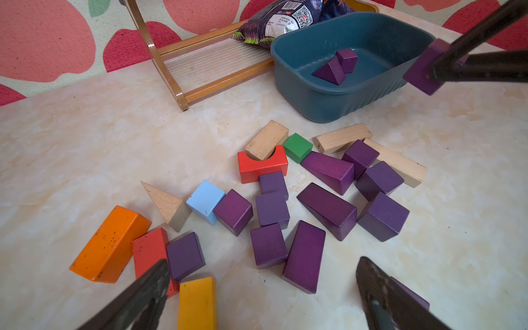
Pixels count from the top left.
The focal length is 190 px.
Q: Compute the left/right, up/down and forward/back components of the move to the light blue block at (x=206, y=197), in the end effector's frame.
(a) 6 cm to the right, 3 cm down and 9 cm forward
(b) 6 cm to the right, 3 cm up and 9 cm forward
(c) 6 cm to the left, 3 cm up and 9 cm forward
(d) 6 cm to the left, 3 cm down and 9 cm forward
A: d
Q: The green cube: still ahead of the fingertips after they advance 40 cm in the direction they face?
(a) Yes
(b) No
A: b
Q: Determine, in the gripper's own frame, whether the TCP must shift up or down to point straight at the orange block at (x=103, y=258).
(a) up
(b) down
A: b
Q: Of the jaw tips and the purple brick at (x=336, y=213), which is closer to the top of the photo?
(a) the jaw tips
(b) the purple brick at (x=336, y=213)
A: b
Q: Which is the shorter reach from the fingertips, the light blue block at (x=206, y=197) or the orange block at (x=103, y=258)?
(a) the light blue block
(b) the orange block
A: a
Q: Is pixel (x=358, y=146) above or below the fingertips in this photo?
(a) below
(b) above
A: b
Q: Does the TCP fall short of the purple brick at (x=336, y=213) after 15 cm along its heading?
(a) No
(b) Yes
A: a
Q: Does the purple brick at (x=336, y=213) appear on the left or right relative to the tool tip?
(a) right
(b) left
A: a
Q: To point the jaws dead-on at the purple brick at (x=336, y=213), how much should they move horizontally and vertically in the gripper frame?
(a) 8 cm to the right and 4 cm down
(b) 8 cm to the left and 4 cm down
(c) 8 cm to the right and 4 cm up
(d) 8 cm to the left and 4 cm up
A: a
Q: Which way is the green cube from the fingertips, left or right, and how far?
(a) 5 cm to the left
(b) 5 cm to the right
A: b
